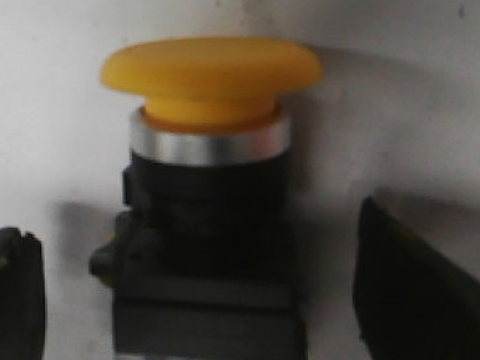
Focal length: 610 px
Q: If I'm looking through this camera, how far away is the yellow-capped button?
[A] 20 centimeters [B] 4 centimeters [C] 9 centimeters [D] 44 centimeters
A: C
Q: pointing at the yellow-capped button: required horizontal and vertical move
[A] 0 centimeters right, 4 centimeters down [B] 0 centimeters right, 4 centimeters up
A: B
